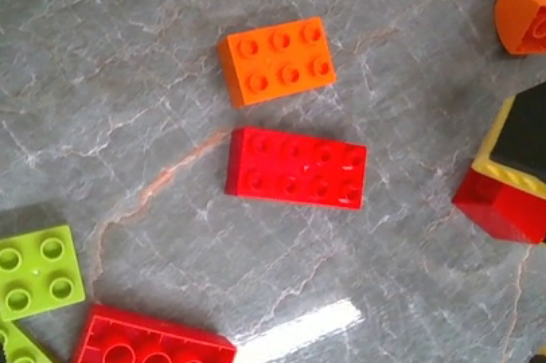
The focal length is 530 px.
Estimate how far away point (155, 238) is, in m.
0.24
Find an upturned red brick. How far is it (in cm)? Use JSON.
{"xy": [152, 358], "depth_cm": 22.2}
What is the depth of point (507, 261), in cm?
31.1
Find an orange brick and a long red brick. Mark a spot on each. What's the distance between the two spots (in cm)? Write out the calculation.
Orange brick: pixel (279, 59), depth ≈ 24.2 cm
Long red brick: pixel (296, 168), depth ≈ 24.5 cm
Offset in the image plane ≈ 5.0 cm
Depth offset = 24.5 - 24.2 = 0.3 cm
Straight-line distance = √(offset in the image plane² + depth offset²) = √(5.0² + 0.3²) = 5.0 cm
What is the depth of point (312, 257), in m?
0.27
